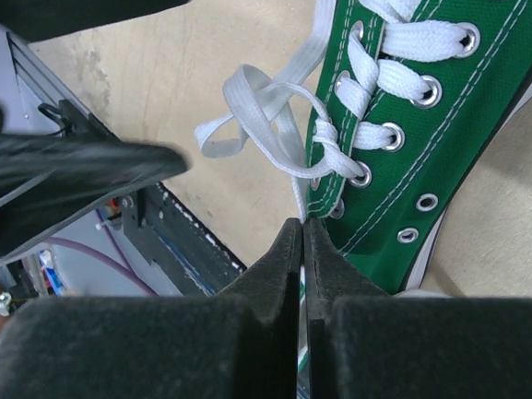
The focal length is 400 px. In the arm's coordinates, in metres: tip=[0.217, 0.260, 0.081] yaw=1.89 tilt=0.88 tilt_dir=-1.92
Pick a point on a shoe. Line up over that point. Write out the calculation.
Shoe: pixel (458, 29)
Spot straight below the gripper: (402, 175)
Error right in the image ≈ 0.043 m
Error up in the image ≈ 0.068 m
Image right, in the arm's axes = (cos(yaw), sin(yaw)) = (cos(1.89), sin(1.89)) = (-0.314, 0.949)
Image up, in the arm's axes = (-sin(yaw), cos(yaw)) = (-0.949, -0.314)
Move = error right * image right + error up * image up = 0.043 * (-0.314, 0.949) + 0.068 * (-0.949, -0.314) = (-0.078, 0.019) m
Goal = tip + move = (0.217, 0.260) + (-0.078, 0.019) = (0.139, 0.279) m
Length of the move = sqrt((-0.078)^2 + 0.019^2) = 0.080 m
Lined up before moving (within 0.02 m)? 0.080 >= 0.02, so no
